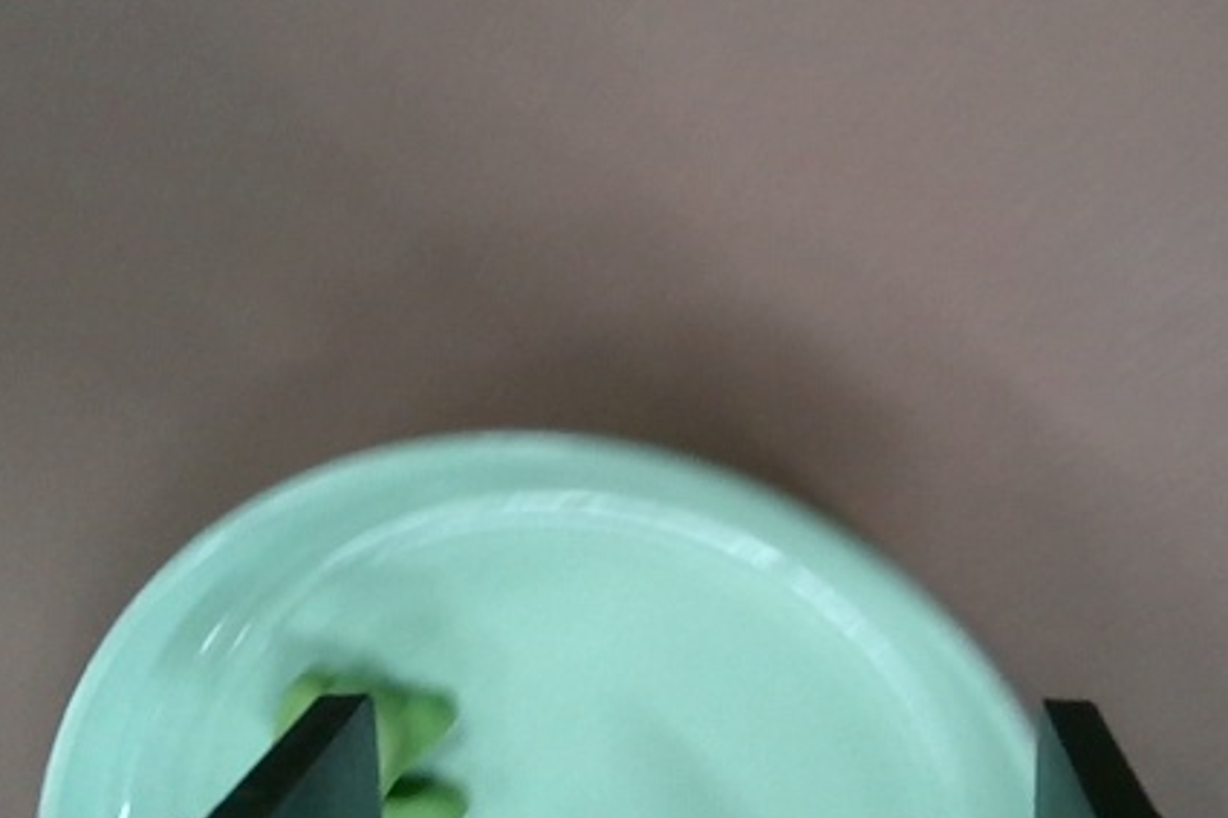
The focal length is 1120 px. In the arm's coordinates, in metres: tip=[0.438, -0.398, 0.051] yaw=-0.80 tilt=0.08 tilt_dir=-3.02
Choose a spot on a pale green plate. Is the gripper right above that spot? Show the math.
Pale green plate: at (741, 761)
Going straight down, the gripper lands at: (738, 616)
Error right in the image ≈ -0.001 m
Error up in the image ≈ -0.031 m
Image right, in the arm's axes = (cos(yaw), sin(yaw)) = (cos(-0.80), sin(-0.80)) = (0.697, -0.717)
Image up, in the arm's axes = (-sin(yaw), cos(yaw)) = (0.717, 0.697)
Move = error right × image right + error up × image up = -0.001 × (0.697, -0.717) + (-0.031) × (0.717, 0.697) = (-0.023, -0.021) m
Target = tip + move = (0.438, -0.398) + (-0.023, -0.021) = (0.415, -0.419) m
Distance to move = √((-0.023)² + (-0.021)²) = 0.031 m
Lined up (within 0.02 m)? 0.031 ≥ 0.02, so no
